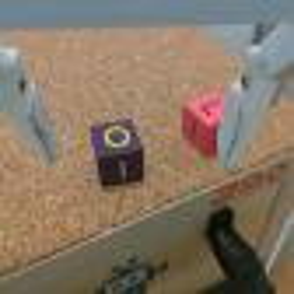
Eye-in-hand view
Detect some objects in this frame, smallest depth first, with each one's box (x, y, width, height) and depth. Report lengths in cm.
- dark purple cube: [91, 119, 53, 67]; 27.6 cm
- red cube: [182, 91, 42, 63]; 29.7 cm

